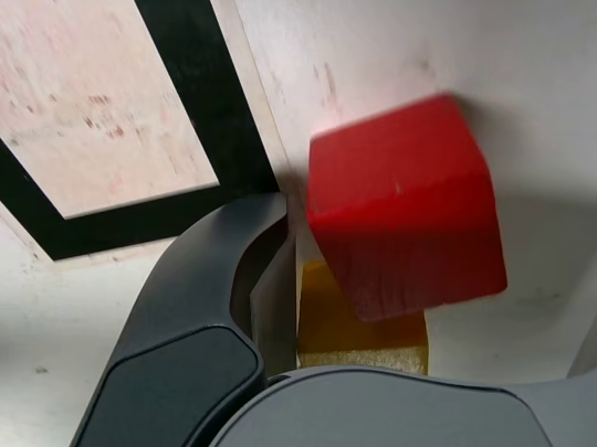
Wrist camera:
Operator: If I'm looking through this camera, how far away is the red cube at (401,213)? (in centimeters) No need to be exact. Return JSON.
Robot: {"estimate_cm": 10}
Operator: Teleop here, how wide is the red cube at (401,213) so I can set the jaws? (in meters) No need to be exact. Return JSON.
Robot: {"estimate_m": 0.04}
